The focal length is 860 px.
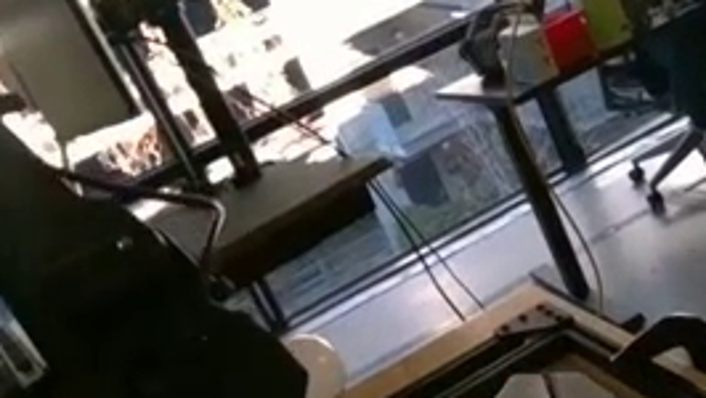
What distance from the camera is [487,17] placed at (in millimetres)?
2772

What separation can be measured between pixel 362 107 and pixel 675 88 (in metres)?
1.335

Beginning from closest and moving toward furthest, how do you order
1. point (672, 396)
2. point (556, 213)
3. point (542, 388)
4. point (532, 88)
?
1. point (542, 388)
2. point (672, 396)
3. point (532, 88)
4. point (556, 213)

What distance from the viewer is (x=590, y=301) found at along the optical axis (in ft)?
9.164

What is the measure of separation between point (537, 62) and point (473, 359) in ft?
5.519

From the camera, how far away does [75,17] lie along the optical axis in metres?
1.075

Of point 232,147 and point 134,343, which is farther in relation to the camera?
point 232,147

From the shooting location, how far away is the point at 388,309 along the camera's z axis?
136.47 inches

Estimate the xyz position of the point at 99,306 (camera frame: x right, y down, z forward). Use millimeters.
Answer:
(-131, 57, 472)

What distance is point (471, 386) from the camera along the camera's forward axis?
29.29 inches

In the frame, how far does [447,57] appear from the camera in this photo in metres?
3.771

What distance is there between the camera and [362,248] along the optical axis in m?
3.748

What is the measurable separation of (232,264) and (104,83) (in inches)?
10.44

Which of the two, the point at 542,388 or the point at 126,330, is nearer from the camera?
the point at 542,388

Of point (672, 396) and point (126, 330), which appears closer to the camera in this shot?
point (126, 330)

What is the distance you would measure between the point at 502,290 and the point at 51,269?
9.030 feet

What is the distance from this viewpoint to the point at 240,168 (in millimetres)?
1604

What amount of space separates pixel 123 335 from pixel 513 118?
2184mm

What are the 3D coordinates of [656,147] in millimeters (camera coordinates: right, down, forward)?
(1295, -223, 3547)

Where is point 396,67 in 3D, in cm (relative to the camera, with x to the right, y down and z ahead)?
(20.0, -55.7, 373.6)

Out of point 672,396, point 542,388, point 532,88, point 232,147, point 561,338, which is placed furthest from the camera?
point 532,88

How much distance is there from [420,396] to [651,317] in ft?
6.336

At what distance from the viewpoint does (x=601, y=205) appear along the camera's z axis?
3.565 m
